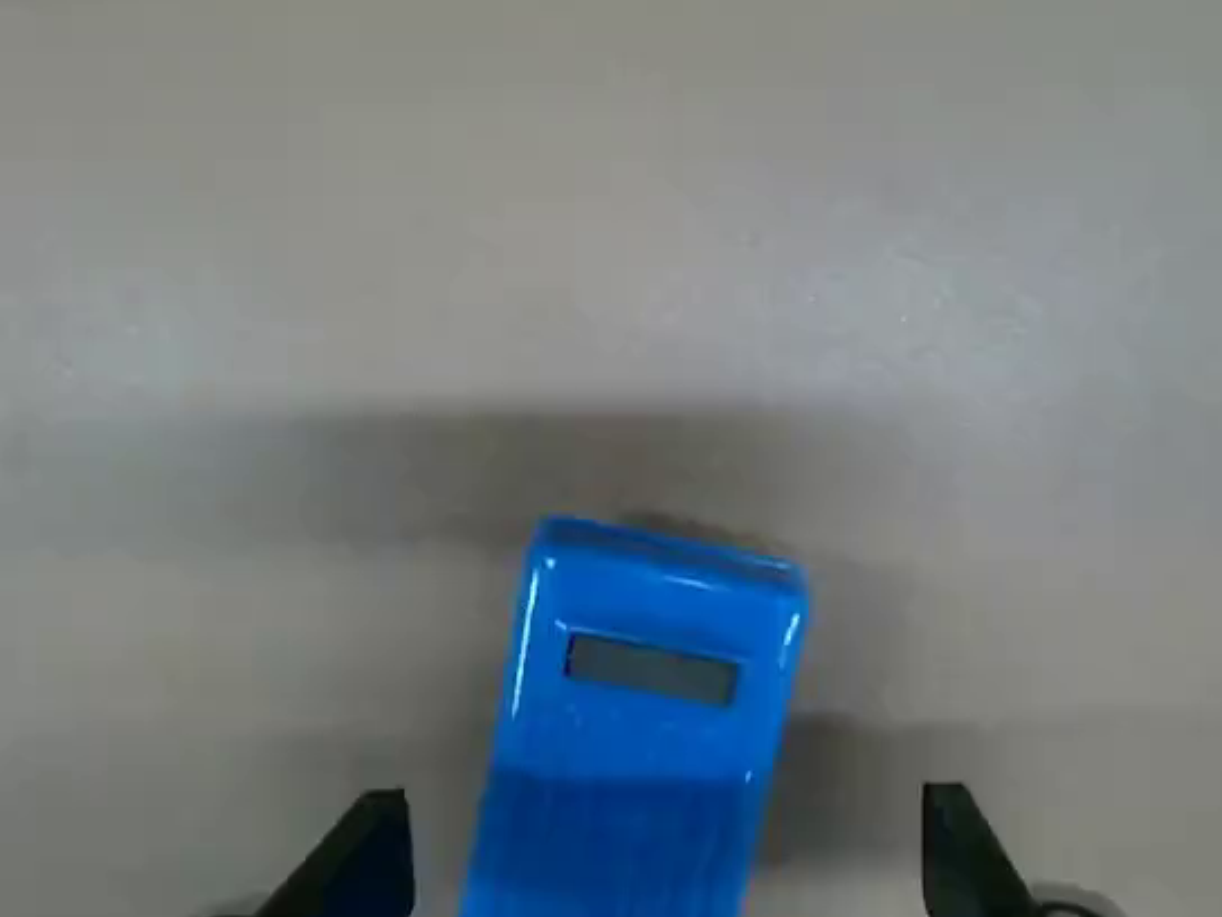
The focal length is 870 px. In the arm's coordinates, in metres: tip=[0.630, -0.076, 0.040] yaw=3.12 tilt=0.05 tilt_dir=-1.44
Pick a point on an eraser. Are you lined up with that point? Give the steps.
Eraser: pixel (634, 765)
Going straight down, the gripper lands at: (674, 791)
Error right in the picture ≈ -0.007 m
Error up in the picture ≈ 0.005 m
Picture right, in the arm's axes = (cos(yaw), sin(yaw)) = (cos(3.12), sin(3.12)) = (-1.000, 0.022)
Picture up, in the arm's axes = (-sin(yaw), cos(yaw)) = (-0.022, -1.000)
Move = error right * picture right + error up * picture up = -0.007 * (-1.000, 0.022) + 0.005 * (-0.022, -1.000) = (0.007, -0.005) m
New position = tip + move = (0.630, -0.076) + (0.007, -0.005) = (0.637, -0.081) m
Distance to move = sqrt(0.007^2 + (-0.005)^2) = 0.009 m
Lined up (within 0.02 m)? 0.009 < 0.02, so yes
